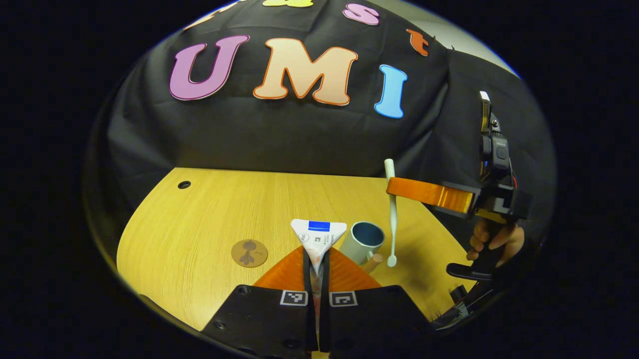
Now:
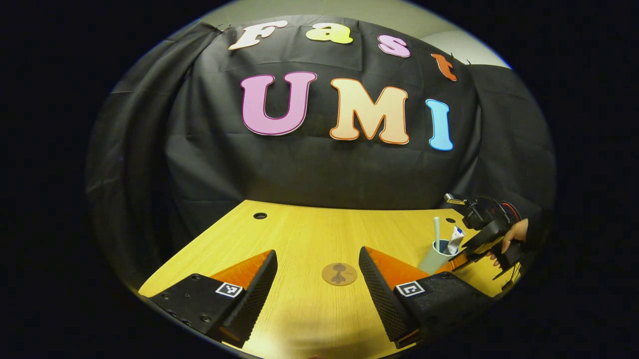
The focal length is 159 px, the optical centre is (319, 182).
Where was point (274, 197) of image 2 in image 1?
[202, 162]
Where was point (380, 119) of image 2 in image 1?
[316, 78]
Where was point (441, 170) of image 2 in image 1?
[385, 137]
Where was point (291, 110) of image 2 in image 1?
[214, 73]
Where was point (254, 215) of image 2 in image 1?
[179, 185]
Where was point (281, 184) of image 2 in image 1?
[204, 150]
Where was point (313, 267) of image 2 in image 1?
[224, 243]
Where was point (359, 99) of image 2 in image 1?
[295, 57]
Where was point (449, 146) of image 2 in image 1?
[398, 114]
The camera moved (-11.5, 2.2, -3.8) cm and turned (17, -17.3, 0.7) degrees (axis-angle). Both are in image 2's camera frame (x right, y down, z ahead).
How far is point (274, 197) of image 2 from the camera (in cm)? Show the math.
Match in image 1: (202, 162)
Lens distortion: too large to triangulate
Depth by eye ≈ 67.2 cm
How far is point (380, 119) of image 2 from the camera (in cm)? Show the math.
Match in image 1: (316, 78)
Lens distortion: too large to triangulate
Depth by eye ≈ 58.1 cm
